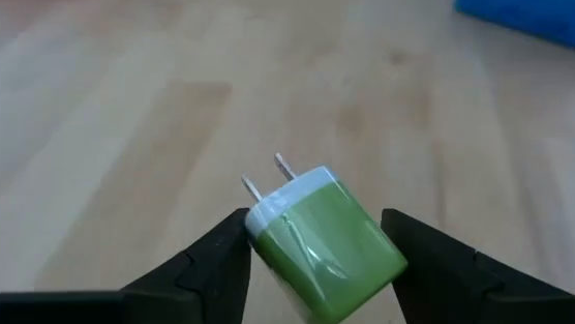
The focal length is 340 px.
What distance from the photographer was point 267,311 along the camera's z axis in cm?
14.5

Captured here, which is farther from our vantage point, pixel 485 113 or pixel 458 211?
pixel 485 113

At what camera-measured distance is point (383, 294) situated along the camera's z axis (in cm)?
15.1

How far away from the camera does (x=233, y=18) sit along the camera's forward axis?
287 mm

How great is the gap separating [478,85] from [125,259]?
0.255 metres

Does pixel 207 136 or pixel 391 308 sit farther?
pixel 207 136

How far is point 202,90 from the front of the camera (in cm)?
22.9

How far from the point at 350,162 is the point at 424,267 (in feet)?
0.399

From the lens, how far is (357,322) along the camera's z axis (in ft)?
0.471

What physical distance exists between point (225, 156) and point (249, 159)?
0.014 m

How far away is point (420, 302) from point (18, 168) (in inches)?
8.38

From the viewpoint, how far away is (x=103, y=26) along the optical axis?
27.2 centimetres

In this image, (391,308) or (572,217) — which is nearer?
(391,308)

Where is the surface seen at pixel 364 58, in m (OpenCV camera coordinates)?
(0.059, -0.080, 0.259)

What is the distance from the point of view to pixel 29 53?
0.247 metres

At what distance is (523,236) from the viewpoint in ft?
0.563

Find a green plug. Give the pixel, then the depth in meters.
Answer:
(326, 251), 0.078 meters

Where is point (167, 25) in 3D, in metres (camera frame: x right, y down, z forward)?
(-0.100, -0.114, 0.277)
